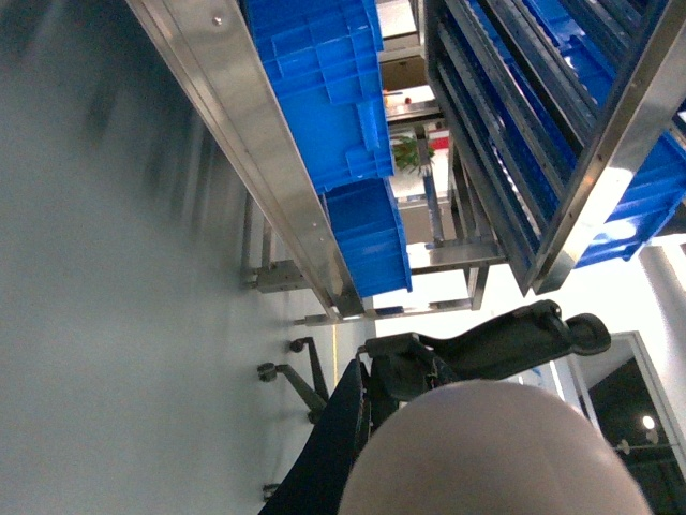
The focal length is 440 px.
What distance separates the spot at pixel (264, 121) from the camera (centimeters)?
57.5cm
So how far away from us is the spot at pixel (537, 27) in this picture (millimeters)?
865mm
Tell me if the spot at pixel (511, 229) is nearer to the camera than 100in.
Yes
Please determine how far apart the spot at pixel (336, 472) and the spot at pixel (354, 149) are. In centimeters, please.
65.3cm
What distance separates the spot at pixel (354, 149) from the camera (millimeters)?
691mm
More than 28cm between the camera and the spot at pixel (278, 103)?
Yes
